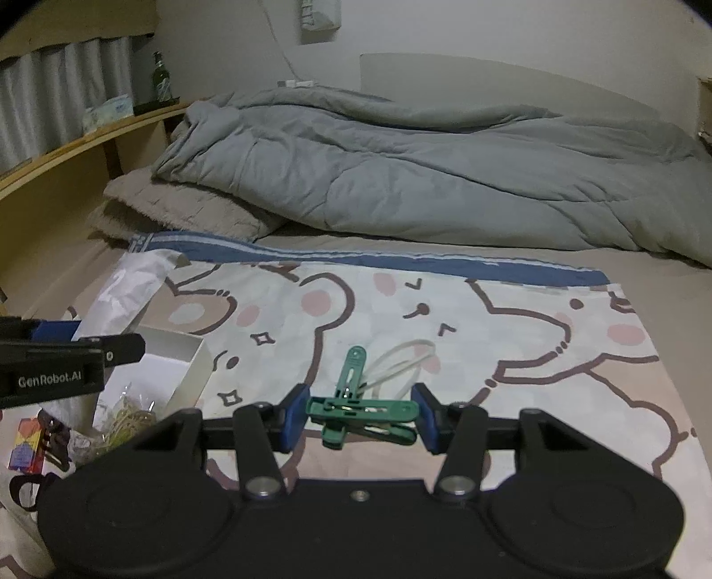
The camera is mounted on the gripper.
Farther one, the point at (498, 47) or the point at (453, 452)? the point at (498, 47)
Estimate the distance from the camera to the point at (196, 155). Report lengths in mm. 569 mm
How much is the distance from the point at (209, 172) to the point at (196, 155)? Report lengths in mm. 51 mm
I'd like the distance from the camera to the point at (592, 274). Report lengths in mm. 501 mm
depth of the point at (554, 169)
Report lengths in mm. 585 mm
Please report the distance between the lens and the point at (209, 172). Report lengths in mm. 586 mm
